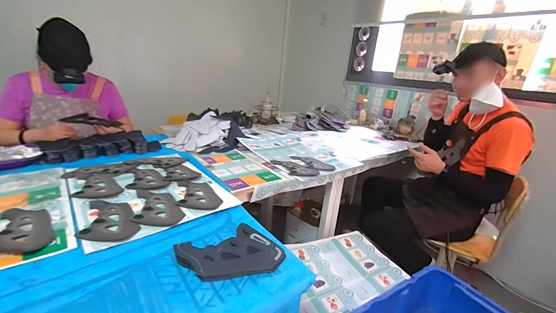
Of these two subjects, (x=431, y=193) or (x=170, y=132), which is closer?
(x=431, y=193)

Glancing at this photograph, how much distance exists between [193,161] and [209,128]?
36.3cm

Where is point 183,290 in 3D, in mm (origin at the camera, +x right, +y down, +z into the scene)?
(-174, 246, 484)

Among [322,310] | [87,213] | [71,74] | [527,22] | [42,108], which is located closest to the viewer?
[87,213]

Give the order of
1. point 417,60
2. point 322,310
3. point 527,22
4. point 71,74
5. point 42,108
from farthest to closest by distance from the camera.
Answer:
1. point 417,60
2. point 527,22
3. point 42,108
4. point 71,74
5. point 322,310

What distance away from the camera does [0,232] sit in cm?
57.7

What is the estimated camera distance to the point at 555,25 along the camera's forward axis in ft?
4.784

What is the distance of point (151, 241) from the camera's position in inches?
23.51

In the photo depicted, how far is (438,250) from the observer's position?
1.364 meters

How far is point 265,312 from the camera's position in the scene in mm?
462

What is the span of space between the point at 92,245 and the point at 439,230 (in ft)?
4.272

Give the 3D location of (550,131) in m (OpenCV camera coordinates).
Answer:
(1.606, -0.146, 1.560)

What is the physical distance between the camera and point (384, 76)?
225.2cm

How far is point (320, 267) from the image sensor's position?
108.4cm

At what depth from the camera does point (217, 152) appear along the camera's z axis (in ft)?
4.130

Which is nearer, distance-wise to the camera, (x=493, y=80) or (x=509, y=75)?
(x=493, y=80)

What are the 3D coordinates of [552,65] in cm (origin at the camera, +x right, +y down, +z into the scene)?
(154.5, -51.4, 149.0)

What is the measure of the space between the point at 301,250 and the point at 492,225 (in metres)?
1.050

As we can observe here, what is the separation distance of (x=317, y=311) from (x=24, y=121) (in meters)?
1.442

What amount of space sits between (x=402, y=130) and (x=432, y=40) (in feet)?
2.255

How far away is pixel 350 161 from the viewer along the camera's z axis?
1256 mm

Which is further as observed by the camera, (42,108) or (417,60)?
(417,60)

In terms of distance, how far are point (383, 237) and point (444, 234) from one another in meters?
0.460
